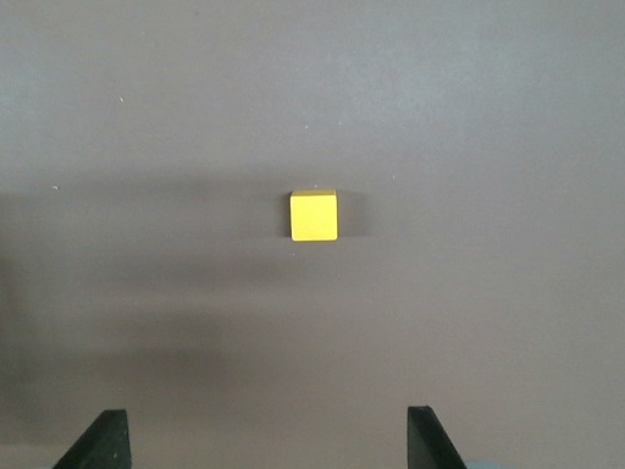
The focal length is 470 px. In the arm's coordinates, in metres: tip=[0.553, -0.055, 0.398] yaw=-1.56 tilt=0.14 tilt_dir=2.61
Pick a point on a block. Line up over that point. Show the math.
Block: at (314, 208)
Where the gripper would land: (310, 220)
Error right in the image ≈ 0.004 m
Error up in the image ≈ 0.013 m
Image right, in the arm's axes = (cos(yaw), sin(yaw)) = (cos(-1.56), sin(-1.56)) = (0.011, -1.000)
Image up, in the arm's axes = (-sin(yaw), cos(yaw)) = (1.000, 0.011)
Move = error right × image right + error up × image up = 0.004 × (0.011, -1.000) + 0.013 × (1.000, 0.011) = (0.013, -0.004) m
Goal = tip + move = (0.553, -0.055) + (0.013, -0.004) = (0.566, -0.059) m
Distance to move = √(0.013² + (-0.004)²) = 0.014 m
Lined up before moving (within 0.02 m)? 0.014 < 0.02, so yes
